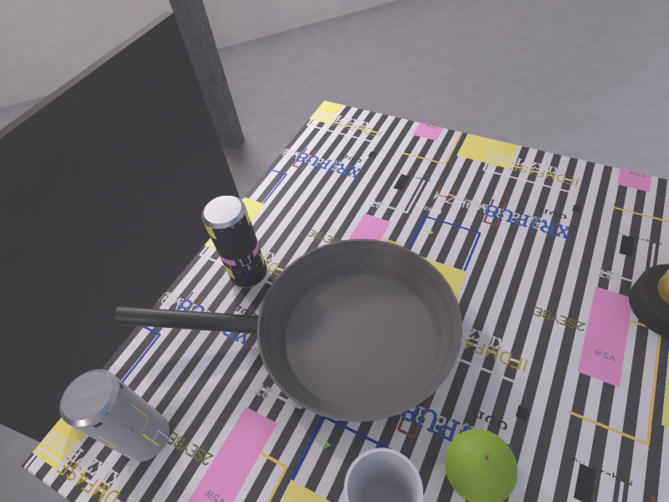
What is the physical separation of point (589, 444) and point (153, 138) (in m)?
0.93

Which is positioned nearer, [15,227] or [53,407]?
[15,227]

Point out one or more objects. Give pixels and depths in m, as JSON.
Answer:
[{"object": "can", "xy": [114, 415], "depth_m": 0.414}, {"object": "pan", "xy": [345, 329], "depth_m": 0.575}]

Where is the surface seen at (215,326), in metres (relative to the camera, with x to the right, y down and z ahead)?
(-0.142, 0.090, 0.543)

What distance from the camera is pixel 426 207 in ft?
2.28

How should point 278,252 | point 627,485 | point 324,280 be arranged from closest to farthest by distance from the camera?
point 627,485 → point 324,280 → point 278,252

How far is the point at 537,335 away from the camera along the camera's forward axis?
1.810ft

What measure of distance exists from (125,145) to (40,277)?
0.29m

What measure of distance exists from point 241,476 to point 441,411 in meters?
0.23

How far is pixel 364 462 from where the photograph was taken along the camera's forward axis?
41.3 centimetres

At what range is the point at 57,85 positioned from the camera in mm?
2345

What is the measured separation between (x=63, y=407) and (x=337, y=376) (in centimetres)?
27.8

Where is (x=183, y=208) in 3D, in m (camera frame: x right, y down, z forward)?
(-0.373, -0.104, 1.126)

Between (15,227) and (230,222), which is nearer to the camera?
(230,222)

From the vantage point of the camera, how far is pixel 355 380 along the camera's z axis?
1.751ft

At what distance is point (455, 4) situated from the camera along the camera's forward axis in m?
2.57

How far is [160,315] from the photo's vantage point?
539 millimetres

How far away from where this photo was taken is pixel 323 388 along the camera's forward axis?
0.53 metres
